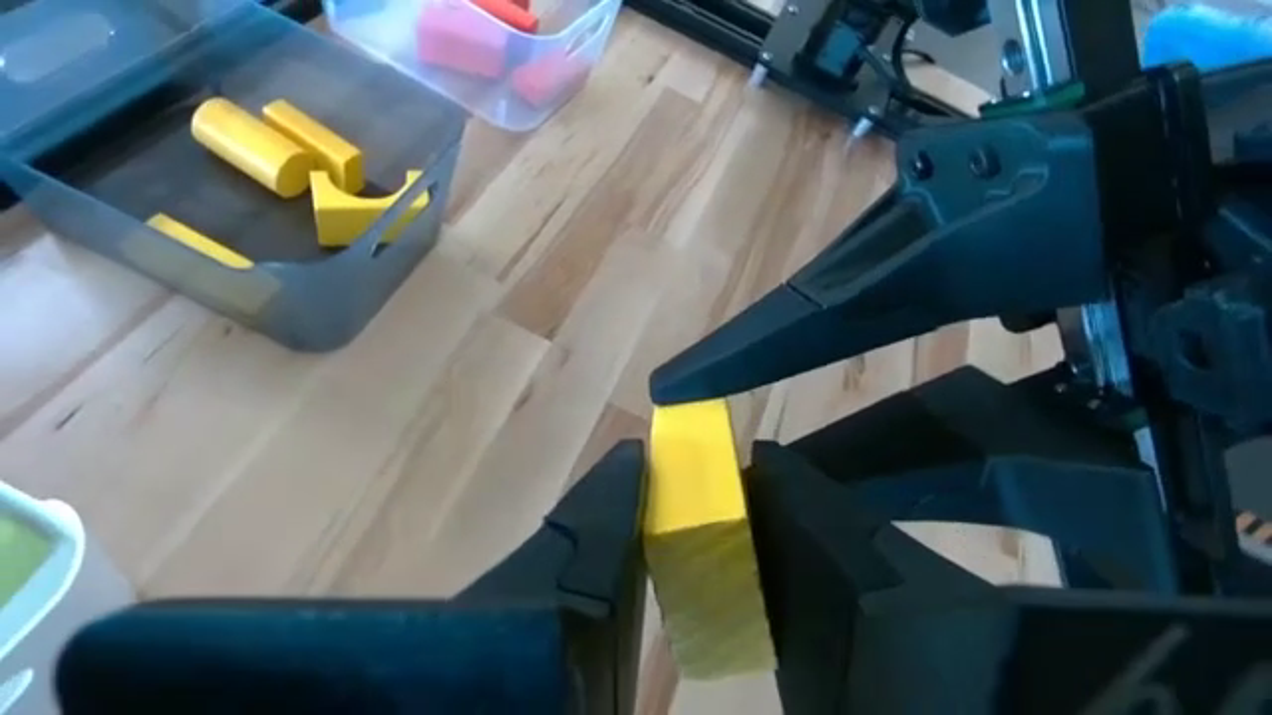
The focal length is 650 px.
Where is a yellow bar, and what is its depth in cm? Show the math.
Location: (700, 525)
Edge pixels: (645, 551), (751, 531)
Apparent size = √((751 − 645)² + (551 − 531)²) = 108 px
True size ≈ 1.4 cm
Distance = focal length × true size / apparent size = 650 × 1.4 / 108 = 8.4 cm
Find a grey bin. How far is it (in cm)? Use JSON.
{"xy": [241, 221], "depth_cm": 35.9}
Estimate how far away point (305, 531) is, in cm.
28.8
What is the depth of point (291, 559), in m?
0.28
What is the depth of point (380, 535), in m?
0.30
